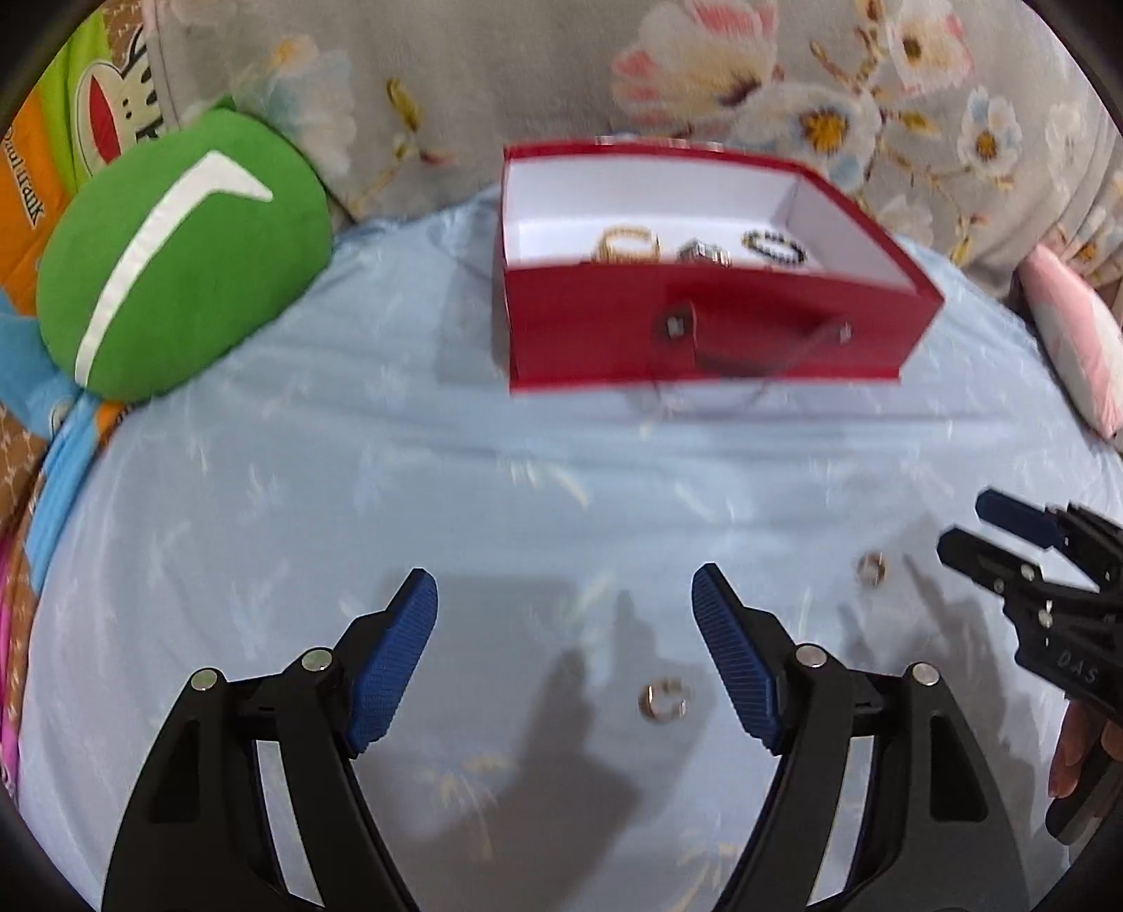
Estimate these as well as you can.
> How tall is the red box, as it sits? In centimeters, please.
About 10.6 centimetres
